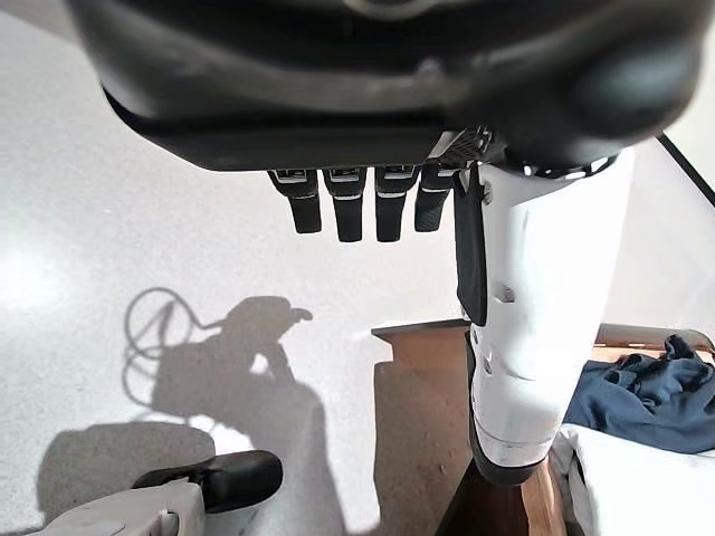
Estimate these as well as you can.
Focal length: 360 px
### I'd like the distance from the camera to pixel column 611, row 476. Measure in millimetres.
223 mm

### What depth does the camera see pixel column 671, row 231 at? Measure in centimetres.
115.2 cm

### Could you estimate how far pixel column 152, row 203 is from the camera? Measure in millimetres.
555 mm

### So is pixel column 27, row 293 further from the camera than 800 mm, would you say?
no

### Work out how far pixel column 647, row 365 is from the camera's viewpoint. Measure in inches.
12.4 in

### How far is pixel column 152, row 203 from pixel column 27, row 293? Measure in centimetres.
19.2 cm

